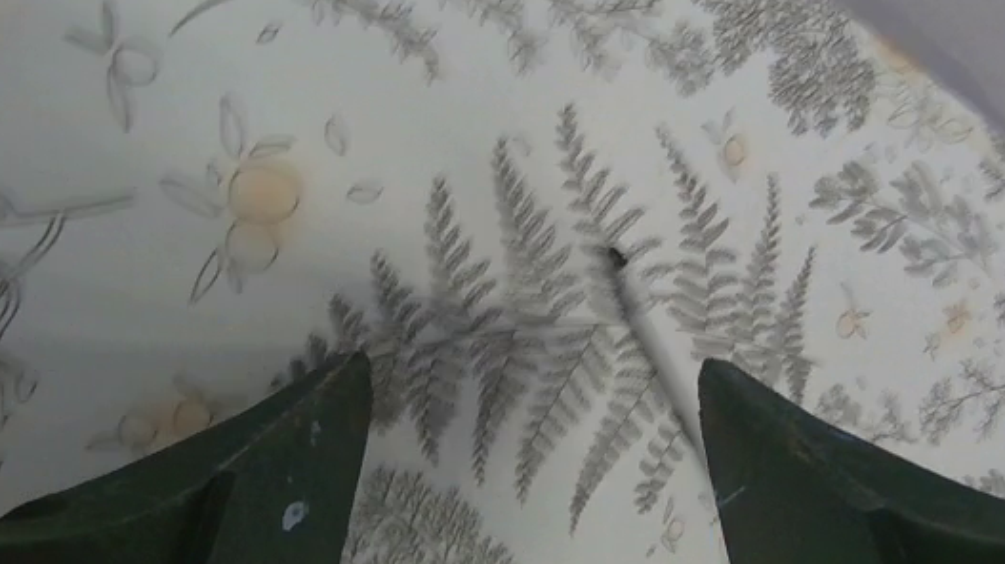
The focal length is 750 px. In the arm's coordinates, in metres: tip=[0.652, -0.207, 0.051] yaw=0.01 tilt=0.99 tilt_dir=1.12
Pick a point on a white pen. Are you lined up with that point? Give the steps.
White pen: at (635, 302)
Where the gripper would land if lowered straight down: (477, 362)
Gap right in the image ≈ 0.045 m
Gap up in the image ≈ 0.013 m
Image right, in the arm's axes = (cos(yaw), sin(yaw)) = (cos(0.01), sin(0.01)) = (1.000, 0.010)
Image up, in the arm's axes = (-sin(yaw), cos(yaw)) = (-0.010, 1.000)
Move = gap right * image right + gap up * image up = 0.045 * (1.000, 0.010) + 0.013 * (-0.010, 1.000) = (0.045, 0.013) m
Target = tip + move = (0.652, -0.207) + (0.045, 0.013) = (0.697, -0.194) m
Length of the move = sqrt(0.045^2 + 0.013^2) = 0.047 m
Lined up (within 0.02 m)? 0.047 >= 0.02, so no
